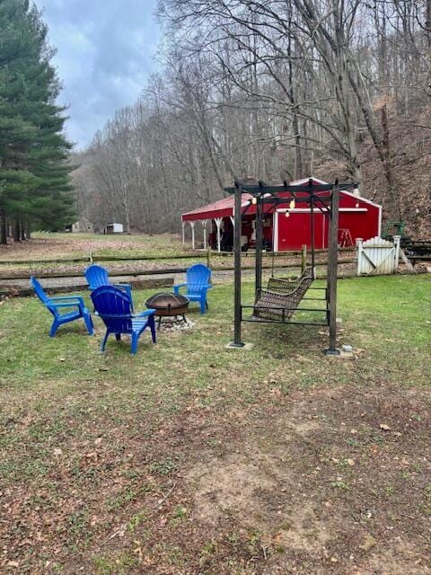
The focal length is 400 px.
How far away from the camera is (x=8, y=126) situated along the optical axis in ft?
60.3

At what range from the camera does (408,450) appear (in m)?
2.82

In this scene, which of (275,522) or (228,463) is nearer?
(275,522)

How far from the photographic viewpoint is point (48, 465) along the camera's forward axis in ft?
8.74

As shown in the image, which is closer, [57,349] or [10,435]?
[10,435]

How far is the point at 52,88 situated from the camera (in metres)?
24.9

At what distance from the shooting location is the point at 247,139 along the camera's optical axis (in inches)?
1140

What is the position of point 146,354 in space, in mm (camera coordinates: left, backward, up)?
(853, -4906, -831)

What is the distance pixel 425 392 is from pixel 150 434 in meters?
2.61

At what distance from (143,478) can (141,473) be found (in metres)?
0.05

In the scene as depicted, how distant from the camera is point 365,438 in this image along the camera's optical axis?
9.73 ft

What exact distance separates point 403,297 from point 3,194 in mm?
18299

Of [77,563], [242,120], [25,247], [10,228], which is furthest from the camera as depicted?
[10,228]

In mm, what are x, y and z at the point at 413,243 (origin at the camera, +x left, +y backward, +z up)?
(-6605, -13180, 1483)

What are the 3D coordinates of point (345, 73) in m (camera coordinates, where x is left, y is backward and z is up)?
(-5.78, -17.59, 9.54)

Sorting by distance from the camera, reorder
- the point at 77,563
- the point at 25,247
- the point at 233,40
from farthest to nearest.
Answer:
the point at 25,247
the point at 233,40
the point at 77,563

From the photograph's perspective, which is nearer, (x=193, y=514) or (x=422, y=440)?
(x=193, y=514)

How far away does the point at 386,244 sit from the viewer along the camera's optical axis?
456 inches

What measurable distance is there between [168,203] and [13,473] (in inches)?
1798

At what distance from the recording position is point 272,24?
18.2m

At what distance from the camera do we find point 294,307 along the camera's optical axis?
209 inches

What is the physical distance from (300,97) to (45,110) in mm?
14455

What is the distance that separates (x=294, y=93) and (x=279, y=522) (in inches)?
937
